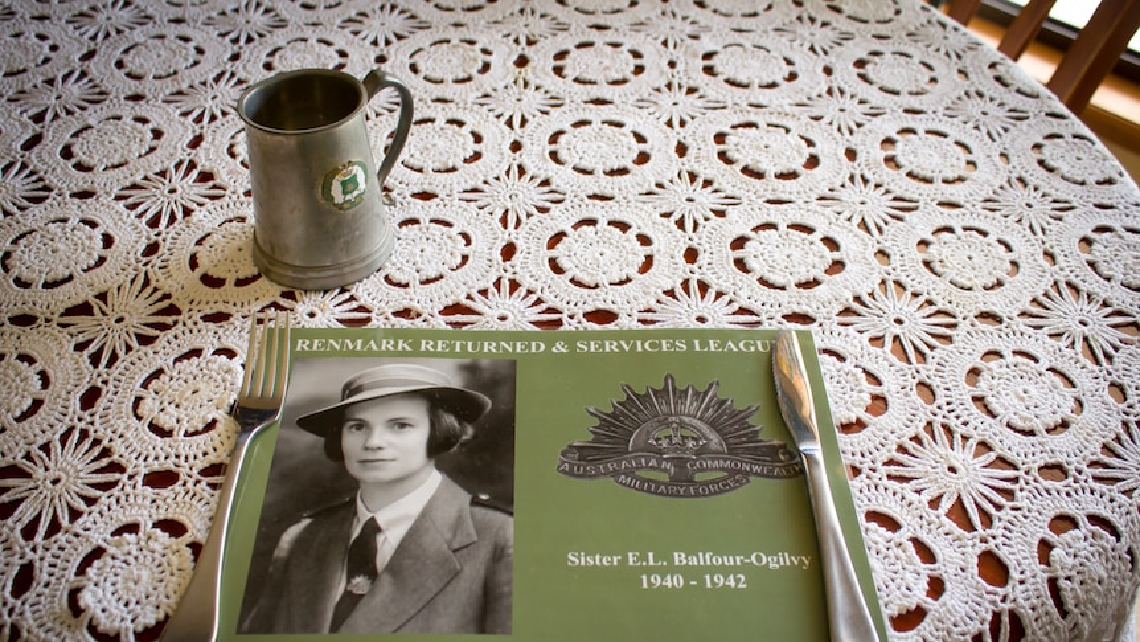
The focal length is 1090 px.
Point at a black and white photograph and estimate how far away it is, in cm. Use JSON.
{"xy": [389, 501], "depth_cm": 58.0}
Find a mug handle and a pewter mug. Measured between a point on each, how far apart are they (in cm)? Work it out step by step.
Mug handle: pixel (401, 125), depth ~ 66.8 cm
Pewter mug: pixel (318, 175), depth ~ 62.5 cm
Offset in the image plane ~ 5.5 cm
Depth offset = 66.8 - 62.5 = 4.3 cm
Total distance = sqrt(offset in the image plane**2 + depth offset**2) = sqrt(5.5**2 + 4.3**2) = 7.0 cm
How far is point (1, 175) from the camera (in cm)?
74.8
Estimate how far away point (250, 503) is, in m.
0.576
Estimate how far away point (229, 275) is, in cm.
68.7
